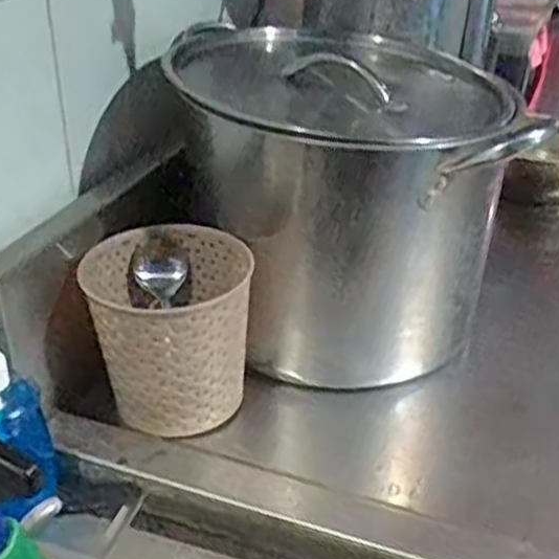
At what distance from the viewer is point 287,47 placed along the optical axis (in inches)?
32.99

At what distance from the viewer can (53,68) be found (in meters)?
0.67

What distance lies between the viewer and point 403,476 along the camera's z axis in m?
0.65

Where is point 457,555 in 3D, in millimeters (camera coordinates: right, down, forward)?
(128, 198, 565)

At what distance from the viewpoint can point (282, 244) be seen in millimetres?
702

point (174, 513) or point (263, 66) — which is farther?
point (263, 66)

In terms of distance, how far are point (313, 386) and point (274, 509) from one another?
0.560 feet

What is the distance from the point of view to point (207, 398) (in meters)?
0.67

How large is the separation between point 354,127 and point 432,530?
37.0 centimetres

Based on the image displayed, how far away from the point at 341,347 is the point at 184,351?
171mm

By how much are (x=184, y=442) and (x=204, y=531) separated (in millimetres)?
80

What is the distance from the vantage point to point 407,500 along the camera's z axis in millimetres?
634

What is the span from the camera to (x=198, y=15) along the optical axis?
93.1cm

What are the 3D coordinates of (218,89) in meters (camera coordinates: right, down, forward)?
(-0.065, -0.201, 0.868)

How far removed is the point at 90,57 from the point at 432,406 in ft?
1.47

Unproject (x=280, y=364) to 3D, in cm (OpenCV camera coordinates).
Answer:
(0.0, 8.0, 74.8)

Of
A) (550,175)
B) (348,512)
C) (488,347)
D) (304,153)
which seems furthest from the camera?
(550,175)

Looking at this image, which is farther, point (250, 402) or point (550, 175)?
point (550, 175)

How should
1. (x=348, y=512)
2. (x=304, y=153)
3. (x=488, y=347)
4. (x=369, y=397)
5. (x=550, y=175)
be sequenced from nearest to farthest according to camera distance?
(x=348, y=512) < (x=304, y=153) < (x=369, y=397) < (x=488, y=347) < (x=550, y=175)

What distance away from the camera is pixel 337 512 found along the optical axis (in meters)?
0.60

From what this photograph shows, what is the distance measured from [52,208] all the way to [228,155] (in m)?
0.15

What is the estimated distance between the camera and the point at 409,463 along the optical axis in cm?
67.4

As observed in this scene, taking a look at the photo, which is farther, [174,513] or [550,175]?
[550,175]
